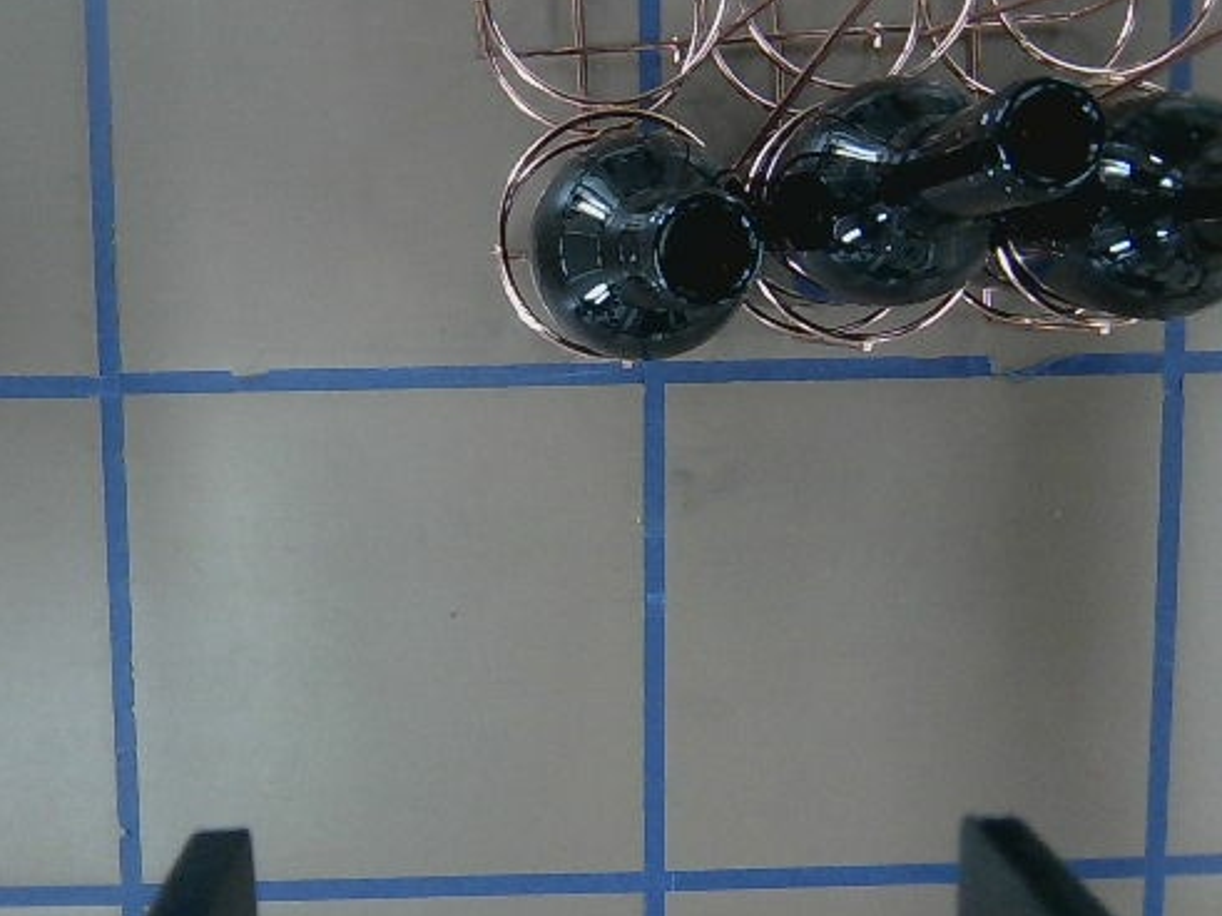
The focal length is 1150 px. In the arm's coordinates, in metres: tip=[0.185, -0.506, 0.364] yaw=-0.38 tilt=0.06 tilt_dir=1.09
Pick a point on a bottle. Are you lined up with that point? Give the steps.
Bottle: pixel (648, 250)
Where the gripper would land: (538, 526)
Gap right in the image ≈ 0.021 m
Gap up in the image ≈ 0.095 m
Image right, in the arm's axes = (cos(yaw), sin(yaw)) = (cos(-0.38), sin(-0.38)) = (0.929, -0.371)
Image up, in the arm's axes = (-sin(yaw), cos(yaw)) = (0.371, 0.929)
Move = gap right × image right + gap up × image up = 0.021 × (0.929, -0.371) + 0.095 × (0.371, 0.929) = (0.055, 0.080) m
Goal = tip + move = (0.185, -0.506) + (0.055, 0.080) = (0.240, -0.426) m
Length of the move = √(0.055² + 0.080²) = 0.097 m
Lined up (within 0.02 m)? 0.097 ≥ 0.02, so no
